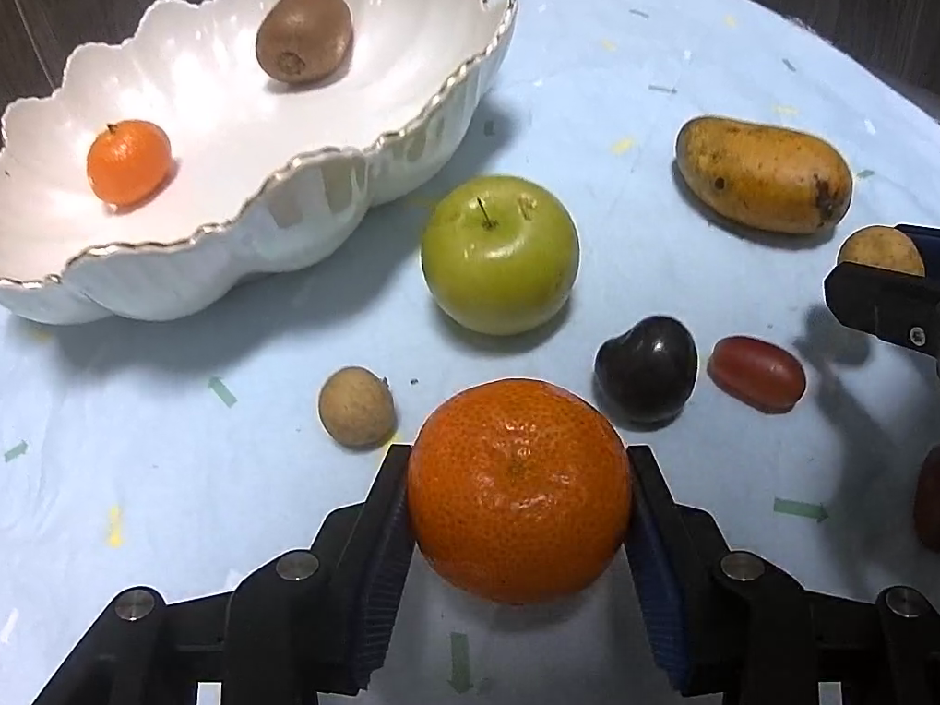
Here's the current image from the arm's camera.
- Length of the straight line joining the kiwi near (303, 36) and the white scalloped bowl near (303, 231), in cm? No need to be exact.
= 17
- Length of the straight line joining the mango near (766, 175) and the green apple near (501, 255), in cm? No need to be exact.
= 10
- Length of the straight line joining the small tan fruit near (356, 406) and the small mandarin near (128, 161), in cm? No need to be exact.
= 18
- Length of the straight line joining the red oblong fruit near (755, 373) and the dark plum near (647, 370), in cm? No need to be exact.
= 4
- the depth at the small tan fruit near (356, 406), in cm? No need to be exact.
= 15
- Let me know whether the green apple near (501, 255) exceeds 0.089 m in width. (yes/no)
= No
